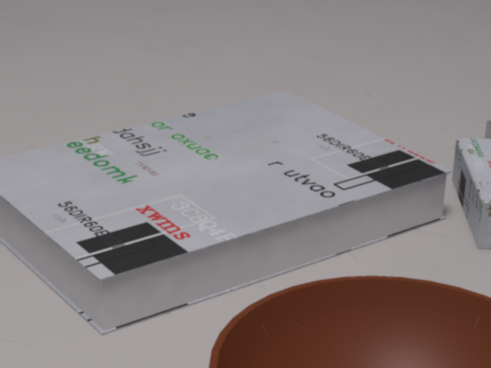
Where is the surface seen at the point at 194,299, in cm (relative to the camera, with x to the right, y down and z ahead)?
(-2.4, 5.5, 55.2)

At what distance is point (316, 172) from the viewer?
0.621m

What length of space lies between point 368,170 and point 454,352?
16.0 cm

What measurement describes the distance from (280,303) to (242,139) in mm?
192

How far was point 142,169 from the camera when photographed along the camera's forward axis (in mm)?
621

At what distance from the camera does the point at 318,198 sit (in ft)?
1.942

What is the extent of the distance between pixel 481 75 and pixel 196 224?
367 mm

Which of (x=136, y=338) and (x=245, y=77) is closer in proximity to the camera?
(x=136, y=338)

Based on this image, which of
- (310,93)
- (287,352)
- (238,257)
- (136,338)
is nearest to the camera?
(287,352)

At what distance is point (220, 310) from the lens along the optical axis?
54.6 cm

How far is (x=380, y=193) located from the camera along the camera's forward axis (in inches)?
23.62

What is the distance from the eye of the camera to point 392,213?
61.4 centimetres

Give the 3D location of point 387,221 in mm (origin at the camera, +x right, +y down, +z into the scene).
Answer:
(75, 20, 614)

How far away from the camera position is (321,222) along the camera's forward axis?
1.916 feet

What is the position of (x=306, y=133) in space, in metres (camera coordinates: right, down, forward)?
(0.035, -0.029, 0.671)

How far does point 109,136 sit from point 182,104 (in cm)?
13.6

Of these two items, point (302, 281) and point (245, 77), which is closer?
point (302, 281)

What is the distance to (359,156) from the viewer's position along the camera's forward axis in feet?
2.109

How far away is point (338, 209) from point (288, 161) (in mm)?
58

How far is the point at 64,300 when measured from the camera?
21.71 inches

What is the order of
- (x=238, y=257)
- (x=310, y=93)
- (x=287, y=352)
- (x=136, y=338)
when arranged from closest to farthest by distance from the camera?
(x=287, y=352)
(x=136, y=338)
(x=238, y=257)
(x=310, y=93)

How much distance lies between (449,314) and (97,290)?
156 millimetres
